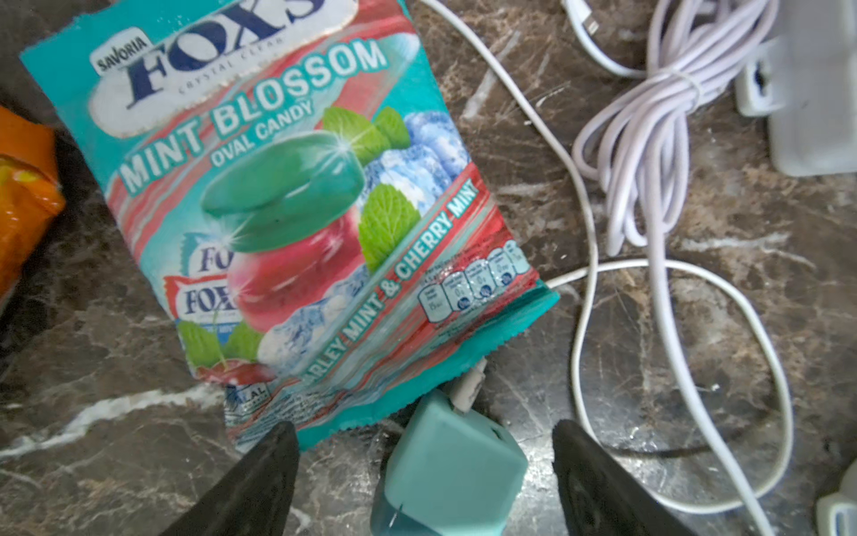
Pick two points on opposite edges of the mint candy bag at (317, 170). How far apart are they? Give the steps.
Physical size ≈ 11.5 cm
Edge pixels: (139, 266), (443, 103)
Size in the image = √((443 − 139)² + (266 − 103)²) = 345 px
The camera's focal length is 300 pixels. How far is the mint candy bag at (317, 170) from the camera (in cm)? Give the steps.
Depth = focal length × physical size / size in the image = 300 × 11.5 / 345 = 10.0 cm
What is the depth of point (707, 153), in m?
0.130
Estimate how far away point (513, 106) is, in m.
0.128
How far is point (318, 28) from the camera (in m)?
0.101
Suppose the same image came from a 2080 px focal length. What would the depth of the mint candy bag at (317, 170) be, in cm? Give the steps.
Depth = focal length × physical size / size in the image = 2080 × 11.5 / 345 = 69.3 cm
